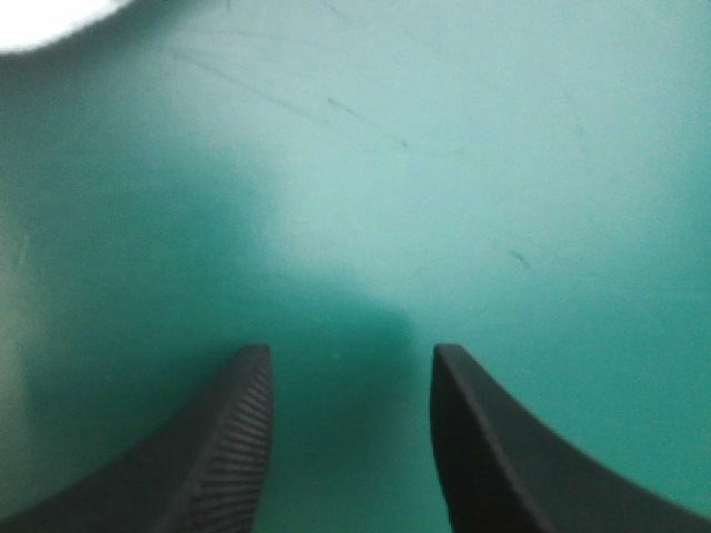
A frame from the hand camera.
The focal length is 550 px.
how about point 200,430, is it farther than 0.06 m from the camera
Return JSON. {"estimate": true}
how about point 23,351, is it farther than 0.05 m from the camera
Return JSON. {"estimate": true}
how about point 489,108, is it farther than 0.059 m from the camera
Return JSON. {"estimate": true}
